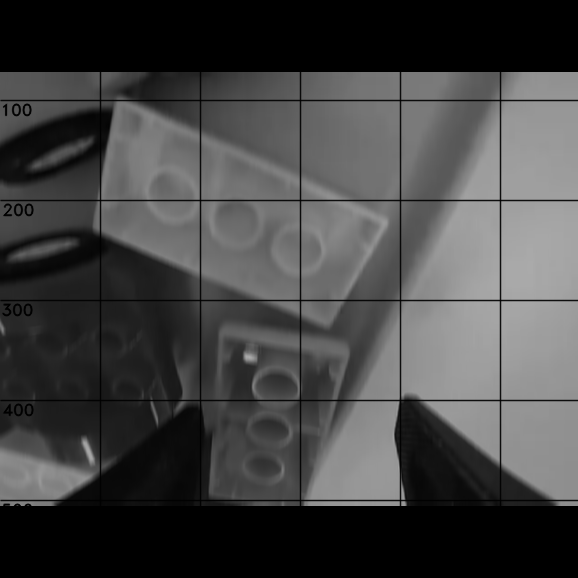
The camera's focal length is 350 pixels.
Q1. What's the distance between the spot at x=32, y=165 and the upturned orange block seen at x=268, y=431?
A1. 3.5 in

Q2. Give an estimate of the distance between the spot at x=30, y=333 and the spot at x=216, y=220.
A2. 2.1 in

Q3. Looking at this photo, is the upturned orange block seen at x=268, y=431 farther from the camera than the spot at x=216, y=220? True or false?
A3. True

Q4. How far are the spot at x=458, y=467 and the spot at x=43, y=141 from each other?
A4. 3.9 in

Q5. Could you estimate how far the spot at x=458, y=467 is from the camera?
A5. 2.4 in

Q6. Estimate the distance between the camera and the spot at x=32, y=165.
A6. 2.8 in

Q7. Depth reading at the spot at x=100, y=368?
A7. 3.6 in

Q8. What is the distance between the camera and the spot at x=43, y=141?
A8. 2.7 in

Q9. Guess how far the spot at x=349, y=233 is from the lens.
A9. 3.3 in

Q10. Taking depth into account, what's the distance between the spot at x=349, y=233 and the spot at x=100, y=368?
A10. 2.8 in

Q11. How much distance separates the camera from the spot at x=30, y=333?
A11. 3.4 in

